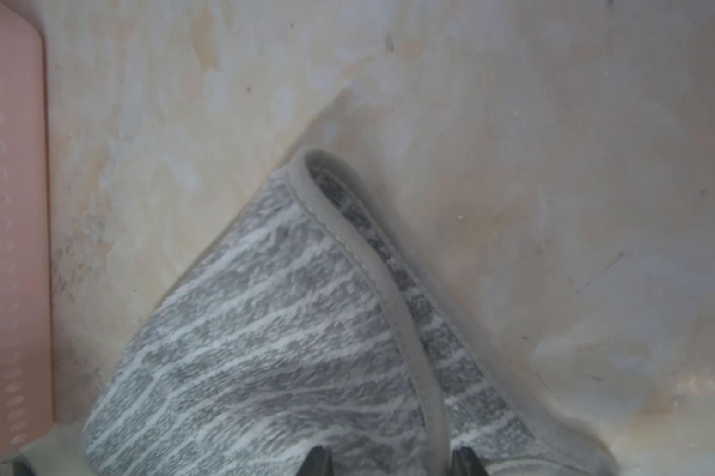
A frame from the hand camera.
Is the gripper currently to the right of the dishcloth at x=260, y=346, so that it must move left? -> yes
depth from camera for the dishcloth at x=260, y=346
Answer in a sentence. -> In camera coordinates, the dishcloth at x=260, y=346 has a depth of 12.4 centimetres.
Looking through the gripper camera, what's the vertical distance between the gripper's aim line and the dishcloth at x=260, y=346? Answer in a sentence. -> Aligning the fingers with the dishcloth at x=260, y=346, as seen in the wrist camera, takes a vertical move of 0.7 centimetres up.
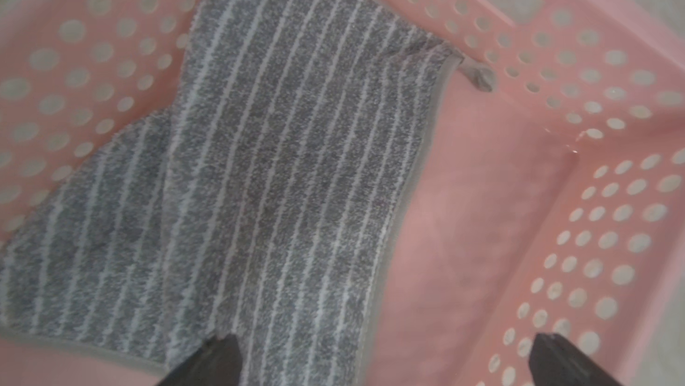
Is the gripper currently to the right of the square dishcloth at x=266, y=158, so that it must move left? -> yes
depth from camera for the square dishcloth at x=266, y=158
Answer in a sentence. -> In camera coordinates, the square dishcloth at x=266, y=158 has a depth of 17.2 centimetres.
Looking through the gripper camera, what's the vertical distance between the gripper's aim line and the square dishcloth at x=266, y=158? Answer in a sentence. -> Aligning the fingers with the square dishcloth at x=266, y=158, as seen in the wrist camera, takes a vertical move of 0.8 centimetres up.
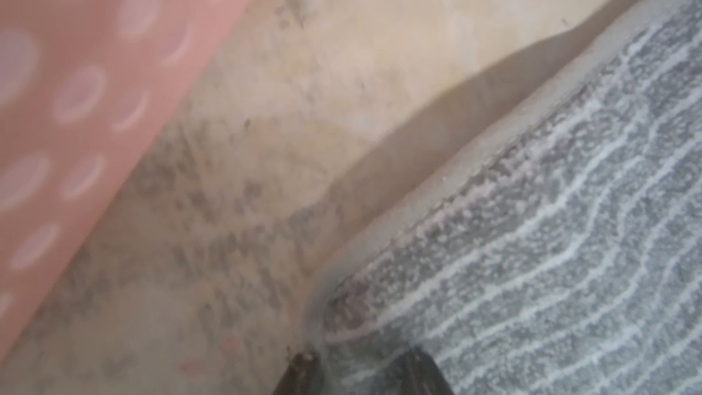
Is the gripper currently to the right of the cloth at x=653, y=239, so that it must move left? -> no
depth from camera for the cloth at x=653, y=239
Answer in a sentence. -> In camera coordinates, the cloth at x=653, y=239 has a depth of 9.8 centimetres.
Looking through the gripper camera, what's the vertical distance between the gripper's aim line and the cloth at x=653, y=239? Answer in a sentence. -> Aligning the fingers with the cloth at x=653, y=239, as seen in the wrist camera, takes a vertical move of 2.3 centimetres up.
